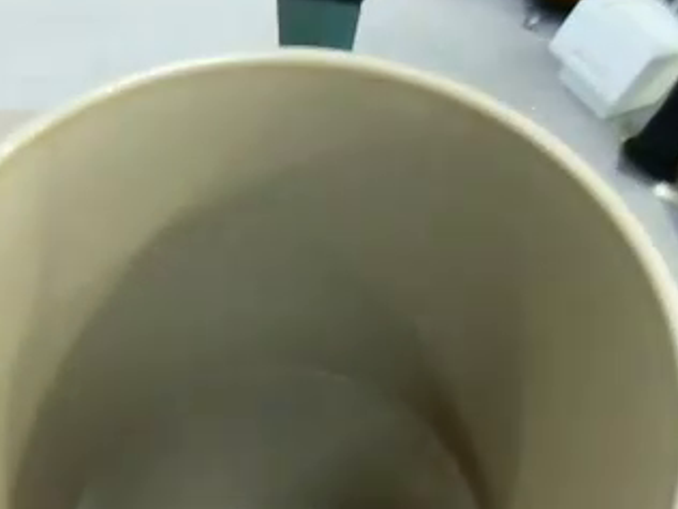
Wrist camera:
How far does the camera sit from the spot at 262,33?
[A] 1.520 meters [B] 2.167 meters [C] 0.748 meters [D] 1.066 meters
B
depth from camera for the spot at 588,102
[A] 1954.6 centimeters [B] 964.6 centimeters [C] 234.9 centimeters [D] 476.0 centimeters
C
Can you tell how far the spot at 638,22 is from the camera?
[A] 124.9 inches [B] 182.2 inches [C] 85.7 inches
C
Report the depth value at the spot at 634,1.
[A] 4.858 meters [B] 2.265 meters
B
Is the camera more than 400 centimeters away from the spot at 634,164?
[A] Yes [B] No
B
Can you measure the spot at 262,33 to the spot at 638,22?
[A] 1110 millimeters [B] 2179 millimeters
A
